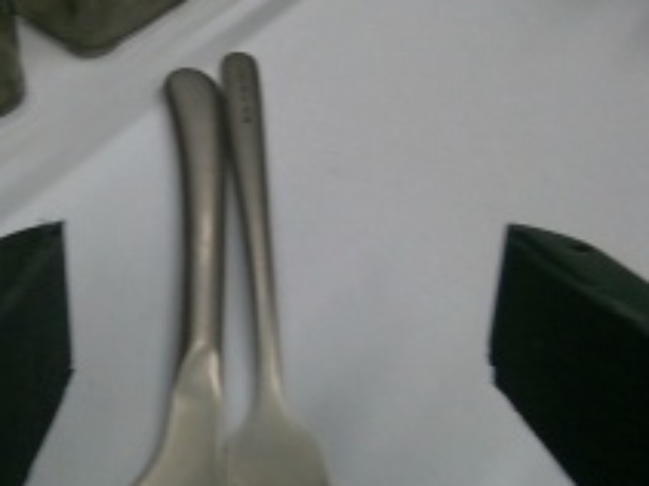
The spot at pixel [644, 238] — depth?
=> The scene depth at the spot at pixel [644, 238] is 220 mm.
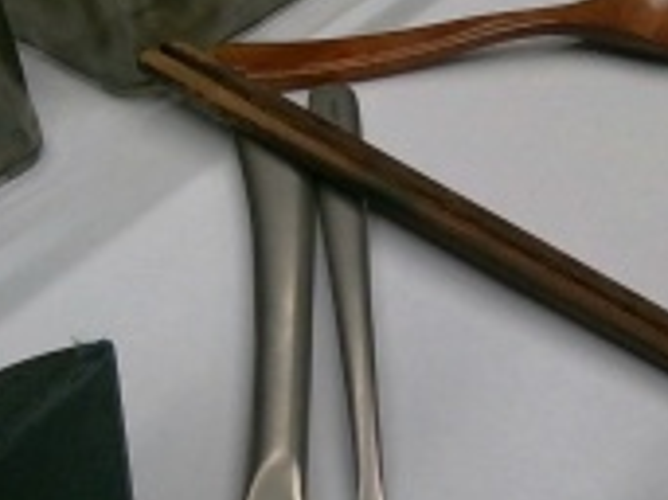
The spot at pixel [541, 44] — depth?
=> The scene depth at the spot at pixel [541, 44] is 258 mm.
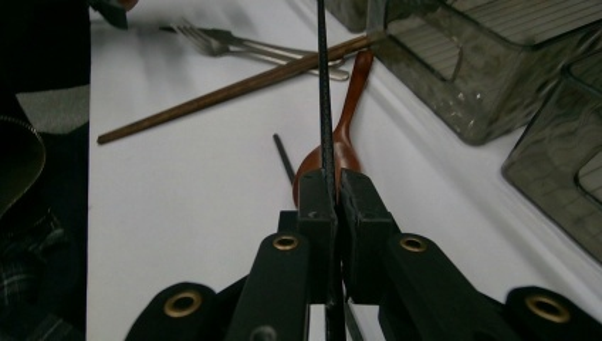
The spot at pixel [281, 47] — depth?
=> The scene depth at the spot at pixel [281, 47] is 302 mm.
